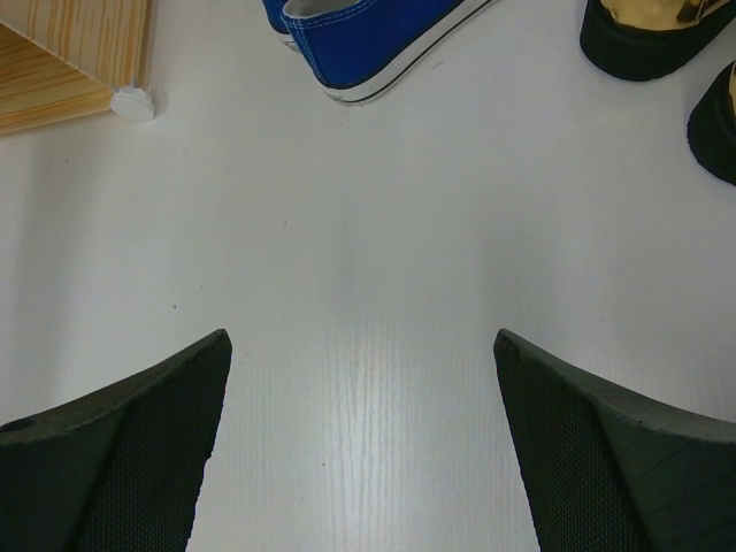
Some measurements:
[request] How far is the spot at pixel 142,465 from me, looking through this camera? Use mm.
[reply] Approx. 90 mm.
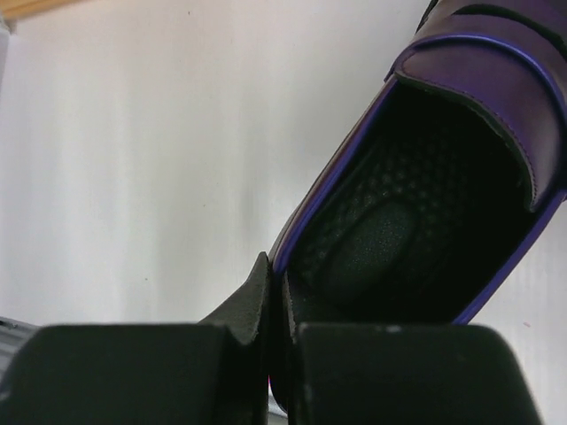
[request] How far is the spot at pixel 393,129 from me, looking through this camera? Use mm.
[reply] Approx. 178 mm.
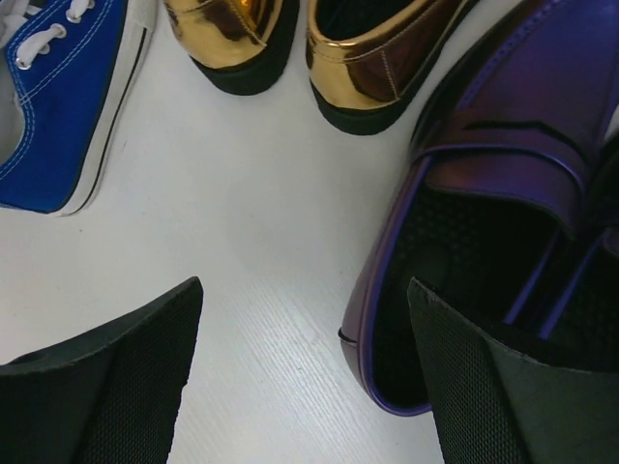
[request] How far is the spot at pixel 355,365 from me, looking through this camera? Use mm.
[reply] Approx. 192 mm.
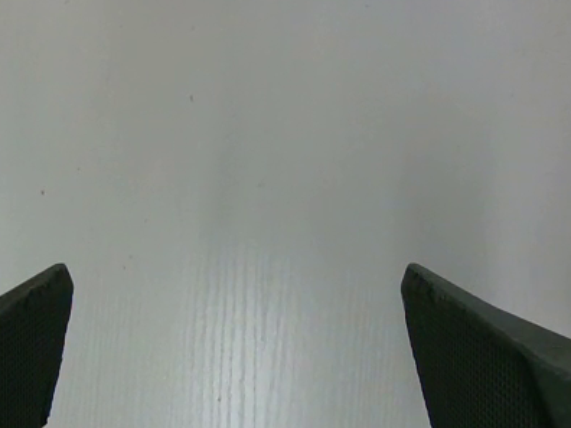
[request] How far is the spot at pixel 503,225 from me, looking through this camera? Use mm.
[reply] Approx. 285 mm.
